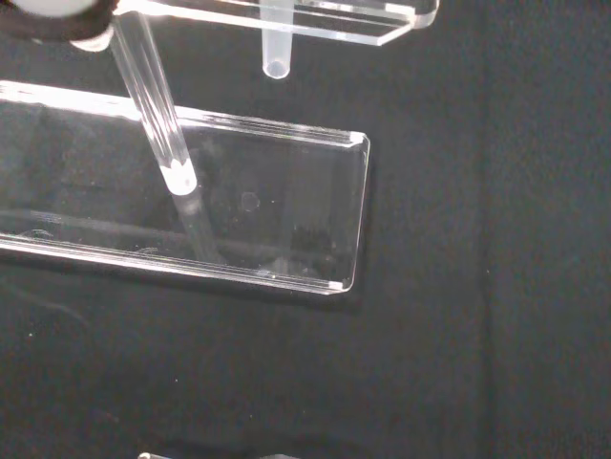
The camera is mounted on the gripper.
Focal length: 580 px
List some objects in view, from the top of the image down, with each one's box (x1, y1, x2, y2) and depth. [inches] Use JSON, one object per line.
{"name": "translucent plastic tube", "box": [260, 0, 294, 79], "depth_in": 7.9}
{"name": "translucent plastic tube", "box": [111, 13, 197, 196], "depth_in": 8.4}
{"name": "clear plastic tray", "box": [0, 81, 369, 295], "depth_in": 12.6}

